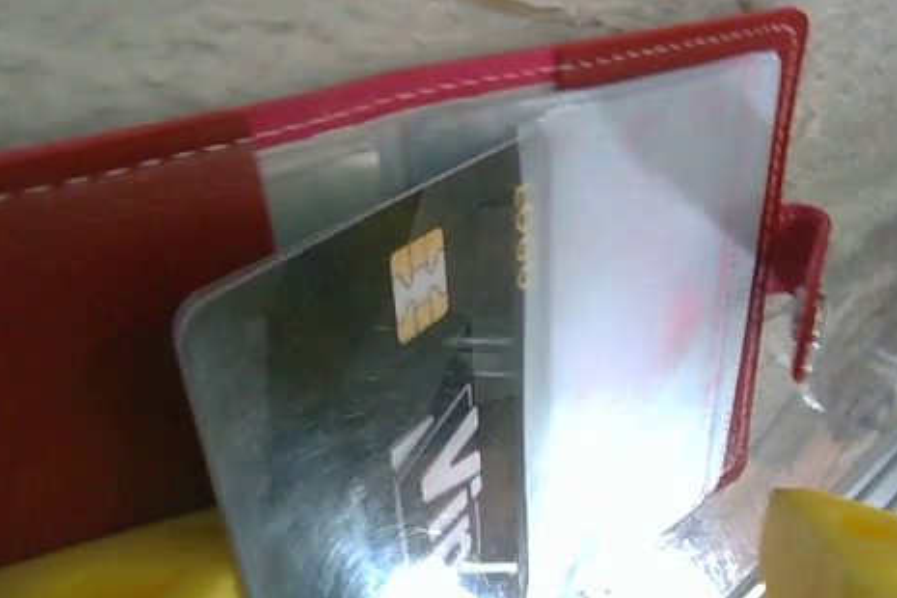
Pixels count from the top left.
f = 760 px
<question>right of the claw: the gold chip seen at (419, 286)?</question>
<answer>No</answer>
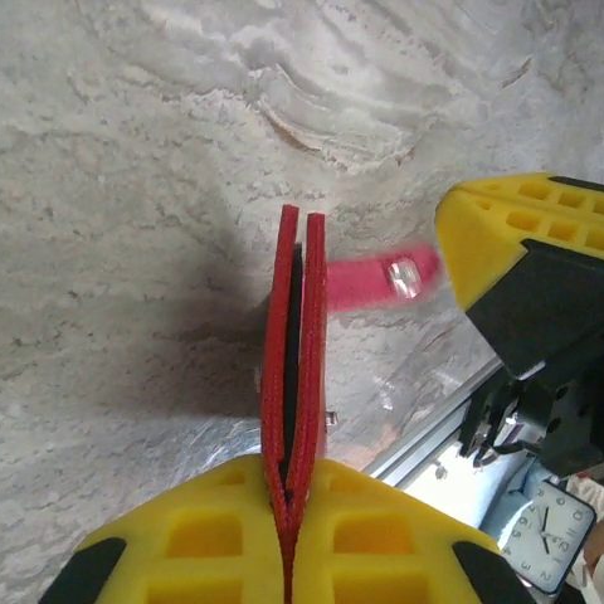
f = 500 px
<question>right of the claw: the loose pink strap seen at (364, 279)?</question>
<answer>Yes</answer>
